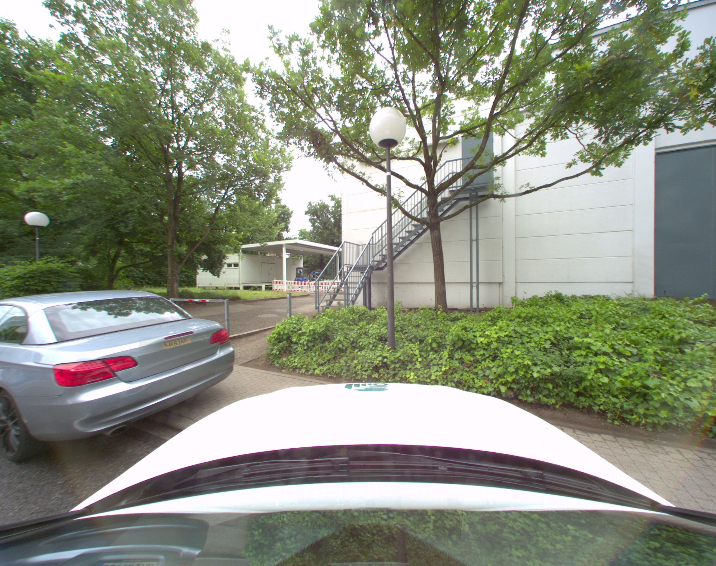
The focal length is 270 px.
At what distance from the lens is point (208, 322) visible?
3261 millimetres

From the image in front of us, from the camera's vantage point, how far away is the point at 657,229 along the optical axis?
7.72 metres

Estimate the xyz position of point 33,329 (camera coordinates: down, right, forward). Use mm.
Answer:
(450, -3119, 2536)

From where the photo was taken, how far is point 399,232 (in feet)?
35.0

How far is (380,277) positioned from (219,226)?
29.7ft

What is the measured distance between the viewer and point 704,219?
24.0ft

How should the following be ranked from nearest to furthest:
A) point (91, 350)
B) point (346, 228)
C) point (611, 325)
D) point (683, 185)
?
1. point (91, 350)
2. point (611, 325)
3. point (683, 185)
4. point (346, 228)

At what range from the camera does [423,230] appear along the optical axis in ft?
33.3

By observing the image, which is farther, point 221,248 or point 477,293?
point 221,248

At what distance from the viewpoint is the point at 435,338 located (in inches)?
160

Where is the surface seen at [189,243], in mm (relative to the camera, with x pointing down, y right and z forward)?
(-2024, -9497, 14684)

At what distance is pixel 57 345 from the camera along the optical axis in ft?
8.00

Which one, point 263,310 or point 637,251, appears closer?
point 637,251

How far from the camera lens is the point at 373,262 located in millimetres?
11223

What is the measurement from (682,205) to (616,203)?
57.8 inches

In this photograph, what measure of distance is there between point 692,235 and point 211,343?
11828mm

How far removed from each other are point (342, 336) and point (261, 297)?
1428cm

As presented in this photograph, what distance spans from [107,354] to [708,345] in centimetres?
597

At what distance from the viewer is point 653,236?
776 centimetres

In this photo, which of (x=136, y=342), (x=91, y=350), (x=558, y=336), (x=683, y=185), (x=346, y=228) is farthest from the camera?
(x=346, y=228)

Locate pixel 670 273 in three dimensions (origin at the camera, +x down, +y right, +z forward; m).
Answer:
(-0.21, 8.72, 7.61)

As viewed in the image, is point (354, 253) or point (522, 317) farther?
point (354, 253)

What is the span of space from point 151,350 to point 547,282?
33.8 feet
